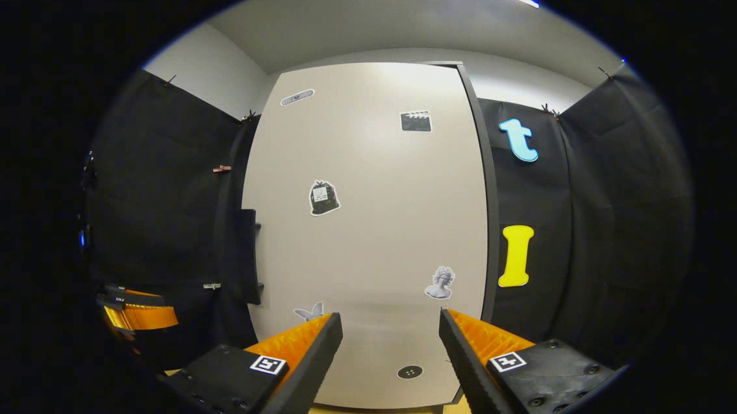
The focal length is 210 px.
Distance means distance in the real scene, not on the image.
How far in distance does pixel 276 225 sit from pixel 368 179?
144 mm

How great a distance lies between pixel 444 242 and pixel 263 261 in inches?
9.72

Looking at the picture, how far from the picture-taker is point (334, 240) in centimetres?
25.5

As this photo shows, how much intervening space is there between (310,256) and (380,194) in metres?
0.127

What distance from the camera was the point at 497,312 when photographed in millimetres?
596

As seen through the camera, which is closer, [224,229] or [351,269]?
[351,269]

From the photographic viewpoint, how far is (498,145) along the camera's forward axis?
2.356 ft

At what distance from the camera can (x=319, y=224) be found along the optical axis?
10.30 inches

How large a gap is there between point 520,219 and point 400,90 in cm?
69.1

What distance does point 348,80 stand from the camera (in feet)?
0.995

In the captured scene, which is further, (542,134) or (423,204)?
(542,134)

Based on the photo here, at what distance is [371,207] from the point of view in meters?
0.255

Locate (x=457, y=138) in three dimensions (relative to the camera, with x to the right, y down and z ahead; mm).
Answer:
(116, -106, 246)

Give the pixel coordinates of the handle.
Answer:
(248, 254)

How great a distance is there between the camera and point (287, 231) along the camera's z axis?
266mm

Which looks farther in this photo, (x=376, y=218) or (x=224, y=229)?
(x=224, y=229)

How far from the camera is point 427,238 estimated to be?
236 mm

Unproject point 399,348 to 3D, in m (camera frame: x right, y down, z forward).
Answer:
(0.038, 0.215, 0.220)
